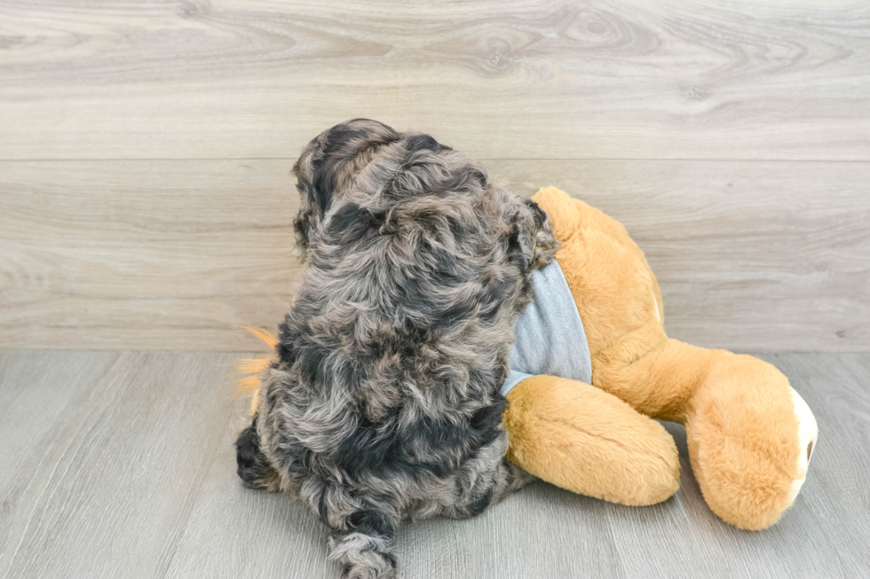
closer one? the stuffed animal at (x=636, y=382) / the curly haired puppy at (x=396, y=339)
It's the curly haired puppy.
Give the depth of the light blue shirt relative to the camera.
0.533 m, roughly.
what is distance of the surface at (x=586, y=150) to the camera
Roughly 0.633 m.
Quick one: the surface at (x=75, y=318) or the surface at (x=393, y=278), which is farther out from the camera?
The surface at (x=75, y=318) lies farther out.
